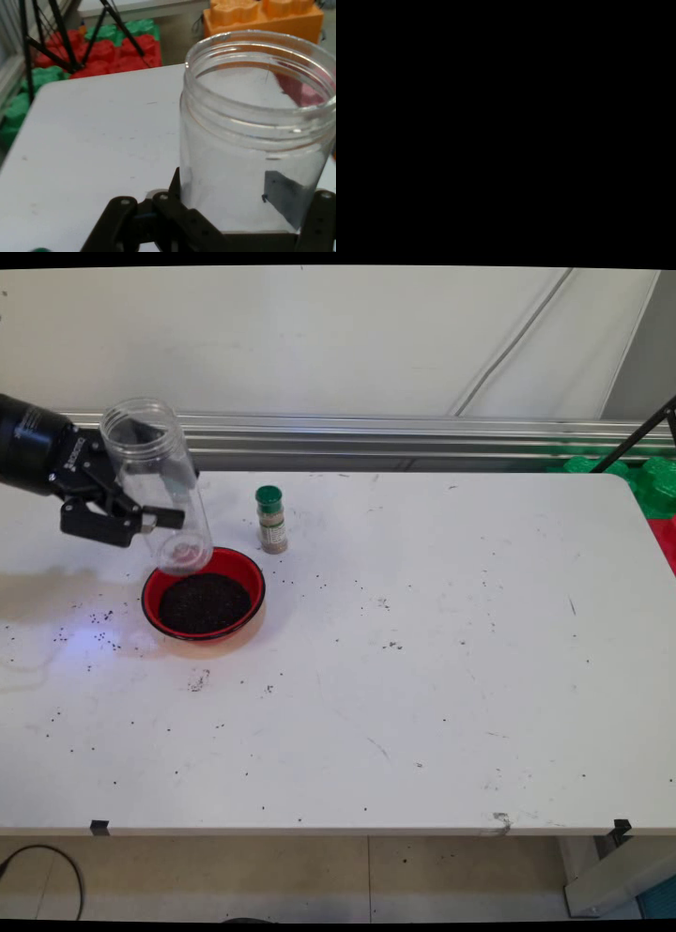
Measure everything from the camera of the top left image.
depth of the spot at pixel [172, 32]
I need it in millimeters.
2278
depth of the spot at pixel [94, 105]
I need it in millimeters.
748
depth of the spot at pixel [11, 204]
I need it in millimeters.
543
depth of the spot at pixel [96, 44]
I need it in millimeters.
1134
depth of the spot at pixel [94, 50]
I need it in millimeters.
1096
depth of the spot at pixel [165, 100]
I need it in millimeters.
728
